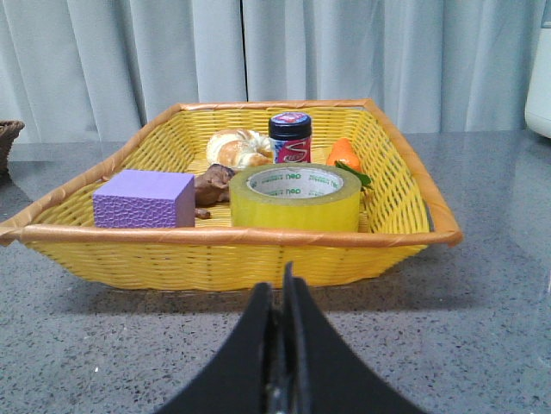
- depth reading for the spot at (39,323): 28.7 cm
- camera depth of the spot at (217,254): 27.5 cm
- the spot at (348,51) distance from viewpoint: 71.6 cm
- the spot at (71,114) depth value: 78.6 cm
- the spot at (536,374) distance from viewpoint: 22.5 cm
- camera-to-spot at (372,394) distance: 6.4 cm
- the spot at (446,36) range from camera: 70.3 cm
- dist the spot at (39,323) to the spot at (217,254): 13.0 cm
